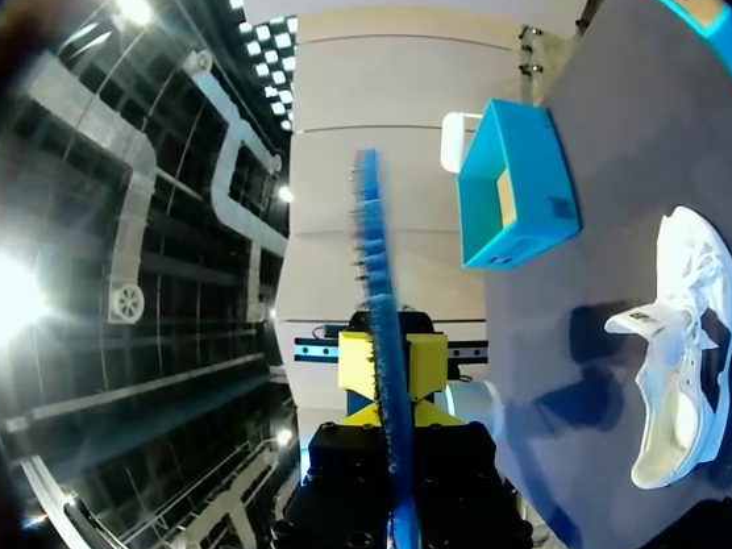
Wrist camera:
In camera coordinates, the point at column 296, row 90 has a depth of 180.3 cm.
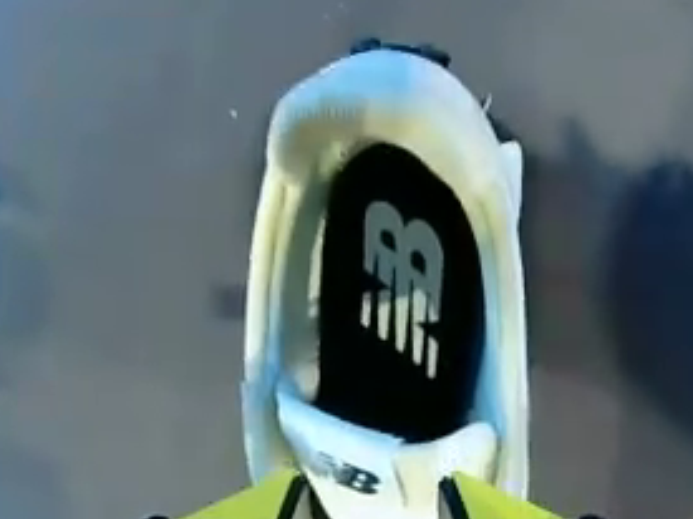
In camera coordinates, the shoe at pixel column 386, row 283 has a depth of 18.1 cm.
